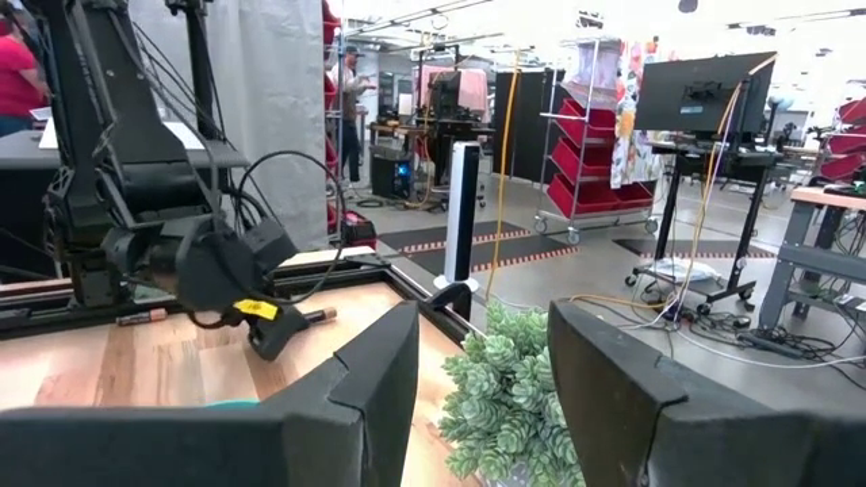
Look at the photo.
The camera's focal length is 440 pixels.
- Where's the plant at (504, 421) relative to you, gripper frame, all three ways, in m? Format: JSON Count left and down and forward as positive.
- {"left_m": -0.03, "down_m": 0.13, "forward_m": 0.11}
